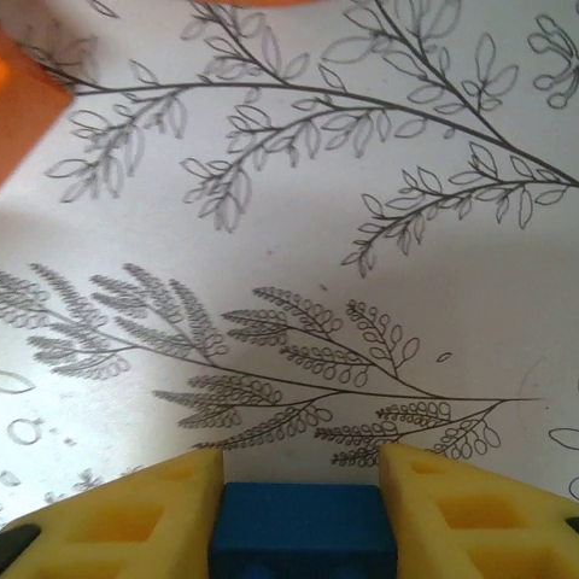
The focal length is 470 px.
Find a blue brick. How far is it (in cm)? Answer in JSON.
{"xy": [279, 531], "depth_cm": 8.1}
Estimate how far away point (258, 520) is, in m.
0.084
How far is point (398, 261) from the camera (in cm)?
9.0
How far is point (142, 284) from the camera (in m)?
0.092
